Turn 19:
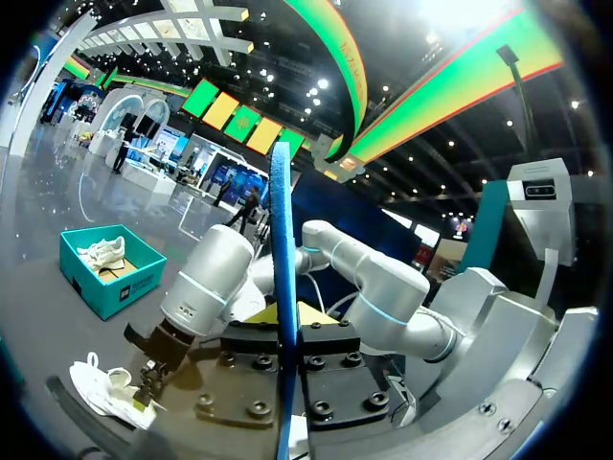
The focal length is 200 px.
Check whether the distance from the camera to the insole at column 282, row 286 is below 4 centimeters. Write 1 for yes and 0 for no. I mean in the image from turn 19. 0
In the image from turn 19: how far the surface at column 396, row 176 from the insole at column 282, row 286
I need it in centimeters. 899.0 centimeters
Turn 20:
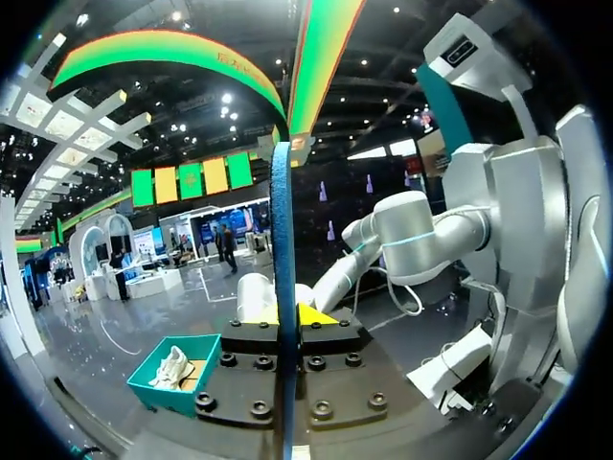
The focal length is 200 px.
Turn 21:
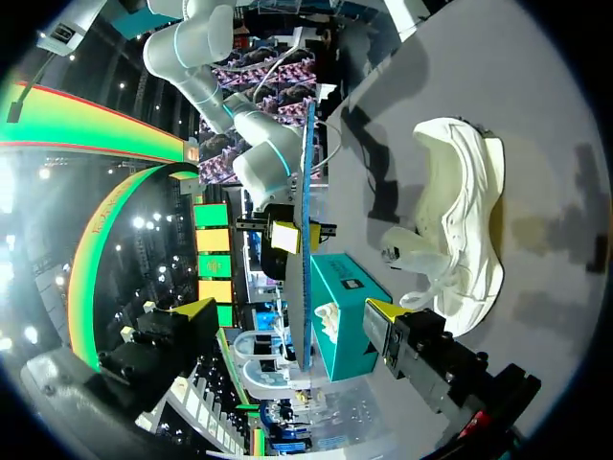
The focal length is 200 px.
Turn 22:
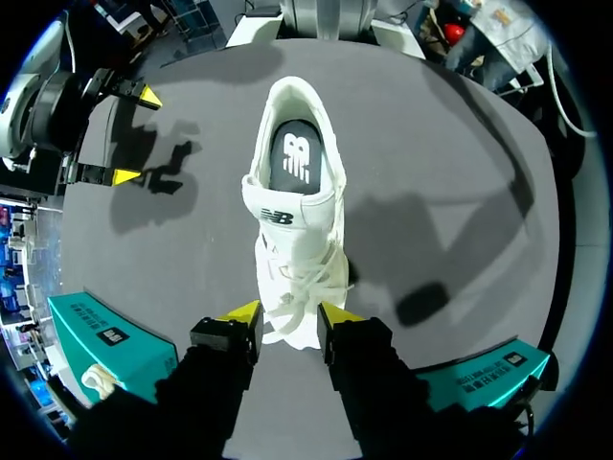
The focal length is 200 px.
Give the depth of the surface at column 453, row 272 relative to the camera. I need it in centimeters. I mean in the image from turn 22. 23.9 centimeters
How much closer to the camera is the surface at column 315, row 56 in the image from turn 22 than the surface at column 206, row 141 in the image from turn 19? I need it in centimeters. 647.2 centimeters
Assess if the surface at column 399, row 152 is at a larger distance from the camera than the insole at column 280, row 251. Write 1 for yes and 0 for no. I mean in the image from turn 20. 1
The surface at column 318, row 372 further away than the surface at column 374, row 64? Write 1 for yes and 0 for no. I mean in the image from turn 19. 0
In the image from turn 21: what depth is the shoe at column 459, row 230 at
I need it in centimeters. 15.3 centimeters
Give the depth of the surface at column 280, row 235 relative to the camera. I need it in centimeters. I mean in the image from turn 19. 8.6 centimeters
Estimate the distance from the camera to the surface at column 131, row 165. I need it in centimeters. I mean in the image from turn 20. 589.6 centimeters
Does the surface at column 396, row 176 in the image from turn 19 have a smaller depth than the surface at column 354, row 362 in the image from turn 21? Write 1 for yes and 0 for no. 0
